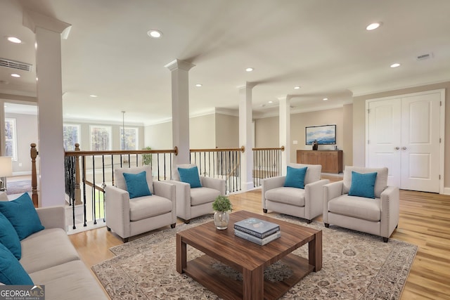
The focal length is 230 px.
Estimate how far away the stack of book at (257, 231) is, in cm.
189.5
